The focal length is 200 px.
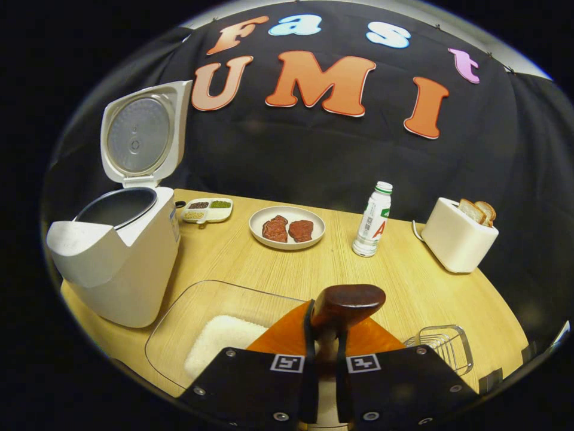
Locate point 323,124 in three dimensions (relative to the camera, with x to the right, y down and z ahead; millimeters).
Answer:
(114, -371, 605)

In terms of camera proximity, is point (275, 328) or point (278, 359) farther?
point (275, 328)

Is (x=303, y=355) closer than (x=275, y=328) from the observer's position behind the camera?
Yes

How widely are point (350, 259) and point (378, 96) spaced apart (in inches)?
24.69

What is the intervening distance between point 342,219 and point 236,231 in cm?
34.5

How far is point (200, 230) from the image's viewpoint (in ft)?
1.68

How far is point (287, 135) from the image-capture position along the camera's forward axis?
0.66 m

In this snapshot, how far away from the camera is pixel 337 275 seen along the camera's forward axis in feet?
1.21

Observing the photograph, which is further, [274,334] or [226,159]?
[226,159]

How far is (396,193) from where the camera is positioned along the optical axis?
661mm

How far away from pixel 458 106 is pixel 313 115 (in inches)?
24.03

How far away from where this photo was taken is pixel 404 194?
65.3cm

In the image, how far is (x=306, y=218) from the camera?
58.3cm

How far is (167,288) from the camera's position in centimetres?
29.8

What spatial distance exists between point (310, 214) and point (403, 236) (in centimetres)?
31.1

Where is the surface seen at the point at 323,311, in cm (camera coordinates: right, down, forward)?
(1.6, 5.2, 8.0)

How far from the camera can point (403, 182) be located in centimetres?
63.1
